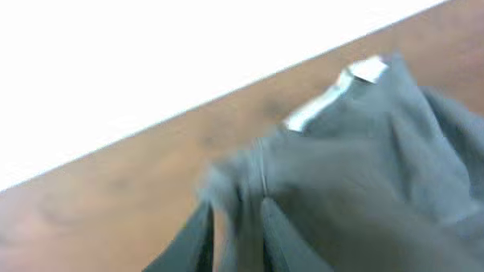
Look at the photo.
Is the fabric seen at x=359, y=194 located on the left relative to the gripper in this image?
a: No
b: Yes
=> a
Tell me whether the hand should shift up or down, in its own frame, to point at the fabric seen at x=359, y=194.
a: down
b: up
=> a
